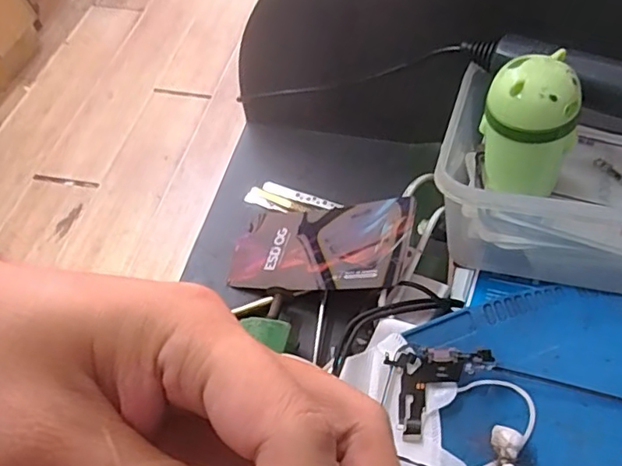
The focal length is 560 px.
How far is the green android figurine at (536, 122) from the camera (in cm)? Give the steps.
Edge pixels: (539, 54), (518, 194)
Physical span ≈ 8.9 cm
Apparent span = √((539 − 518)² + (194 − 54)²) = 142 px
Depth = focal length × physical span ÷ apparent span = 560 × 8.9 ÷ 142 = 35.1 cm
